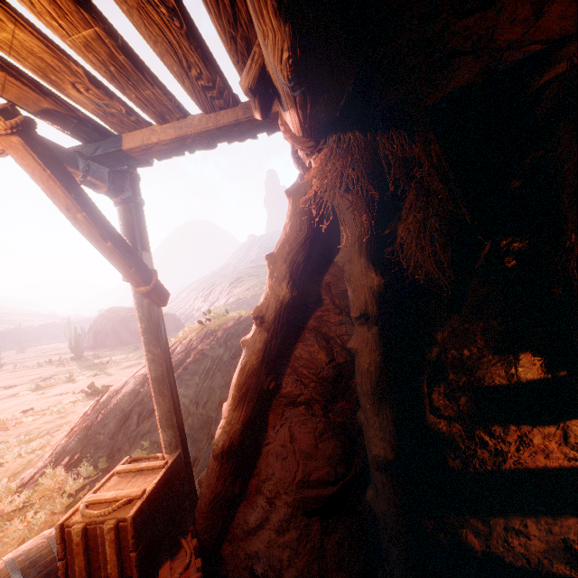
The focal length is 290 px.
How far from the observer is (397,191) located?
258cm

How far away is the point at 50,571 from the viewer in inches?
122

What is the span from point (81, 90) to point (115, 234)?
118cm

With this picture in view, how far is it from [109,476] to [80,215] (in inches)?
106

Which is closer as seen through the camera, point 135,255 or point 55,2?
point 55,2

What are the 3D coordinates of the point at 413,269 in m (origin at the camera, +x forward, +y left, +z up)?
(2.98, -1.28, 0.20)

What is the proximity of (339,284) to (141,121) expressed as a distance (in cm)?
246

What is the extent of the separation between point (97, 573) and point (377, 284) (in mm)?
3440

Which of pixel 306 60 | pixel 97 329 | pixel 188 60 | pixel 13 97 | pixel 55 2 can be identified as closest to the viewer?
pixel 306 60

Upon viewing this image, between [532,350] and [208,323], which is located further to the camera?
[208,323]

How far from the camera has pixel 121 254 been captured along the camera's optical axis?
2.90m

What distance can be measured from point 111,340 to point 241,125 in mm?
38839

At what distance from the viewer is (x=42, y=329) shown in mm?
65562

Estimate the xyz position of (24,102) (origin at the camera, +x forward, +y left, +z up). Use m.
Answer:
(2.21, 2.02, 1.43)

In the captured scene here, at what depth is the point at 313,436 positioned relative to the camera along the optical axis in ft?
10.1

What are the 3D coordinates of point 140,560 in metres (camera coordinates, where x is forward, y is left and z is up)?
(2.45, 1.26, -2.30)

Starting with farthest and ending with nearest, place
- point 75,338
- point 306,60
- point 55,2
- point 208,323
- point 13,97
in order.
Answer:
point 75,338 > point 208,323 > point 13,97 > point 55,2 > point 306,60

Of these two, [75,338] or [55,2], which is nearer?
[55,2]

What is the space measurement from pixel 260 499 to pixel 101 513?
150 centimetres

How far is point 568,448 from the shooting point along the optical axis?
297 cm

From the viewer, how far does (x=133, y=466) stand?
10.5 ft

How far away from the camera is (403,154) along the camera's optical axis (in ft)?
7.09

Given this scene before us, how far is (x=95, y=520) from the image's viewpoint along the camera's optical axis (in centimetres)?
246
